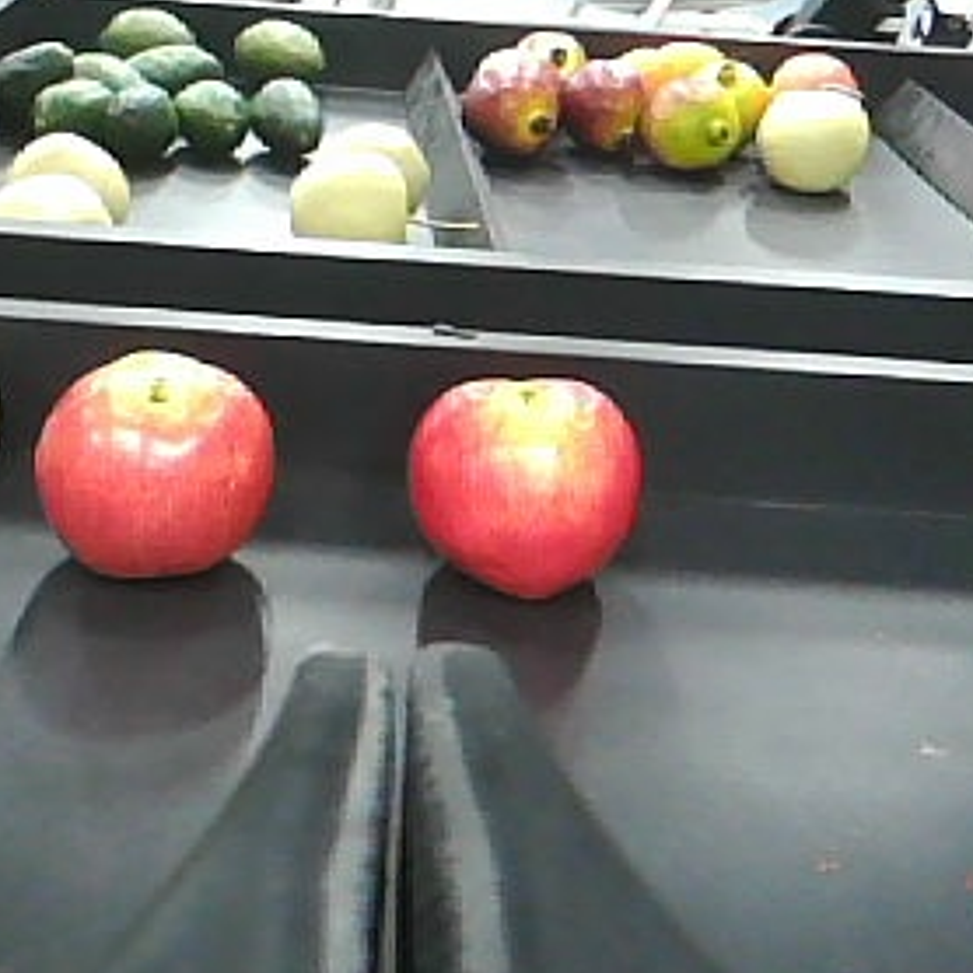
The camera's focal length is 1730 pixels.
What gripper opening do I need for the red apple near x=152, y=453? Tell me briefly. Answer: That'd be about 9.7 cm.
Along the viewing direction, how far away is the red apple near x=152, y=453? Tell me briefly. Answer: Looks like 69.0 cm.
